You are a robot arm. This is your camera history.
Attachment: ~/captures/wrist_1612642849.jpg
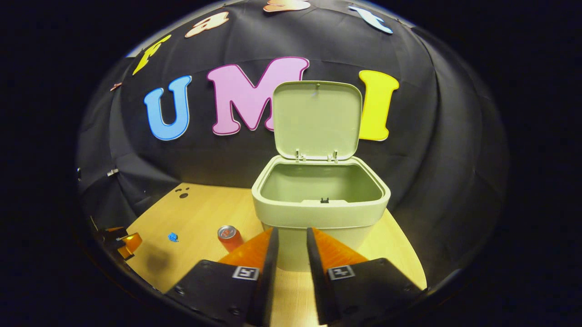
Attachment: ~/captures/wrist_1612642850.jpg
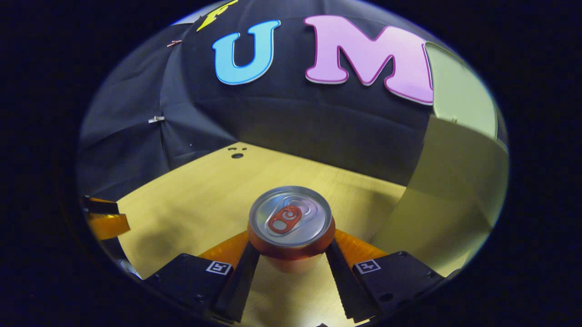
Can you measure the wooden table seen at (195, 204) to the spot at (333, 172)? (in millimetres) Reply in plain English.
Straight-line distance, the wooden table seen at (195, 204) to the spot at (333, 172): 453 millimeters.
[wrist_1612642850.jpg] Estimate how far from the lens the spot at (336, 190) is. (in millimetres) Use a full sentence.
The spot at (336, 190) sits 406 millimeters from the camera.
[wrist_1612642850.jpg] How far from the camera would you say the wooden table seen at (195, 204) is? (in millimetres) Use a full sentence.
The estimated depth of the wooden table seen at (195, 204) from the camera is 335 millimeters.
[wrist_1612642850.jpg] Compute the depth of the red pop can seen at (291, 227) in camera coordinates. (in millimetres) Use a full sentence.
The camera sees the red pop can seen at (291, 227) at a depth of 85 millimeters.
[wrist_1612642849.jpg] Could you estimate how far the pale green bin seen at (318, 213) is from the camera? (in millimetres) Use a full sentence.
The estimated depth of the pale green bin seen at (318, 213) from the camera is 157 millimeters.
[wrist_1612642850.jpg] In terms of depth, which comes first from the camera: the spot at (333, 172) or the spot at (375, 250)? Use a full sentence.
Of the spot at (375, 250) and the spot at (333, 172), the one nearer the lens is the spot at (375, 250).
